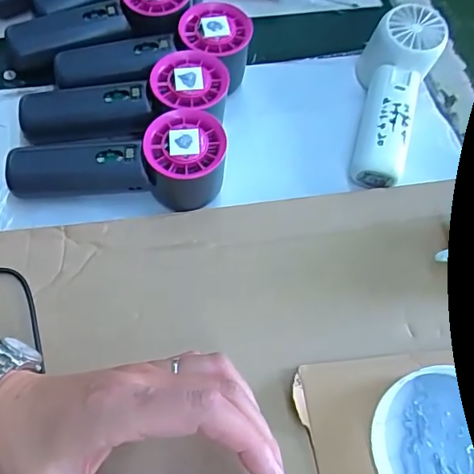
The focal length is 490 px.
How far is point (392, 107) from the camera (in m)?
0.365
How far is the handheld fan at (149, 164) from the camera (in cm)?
35.4
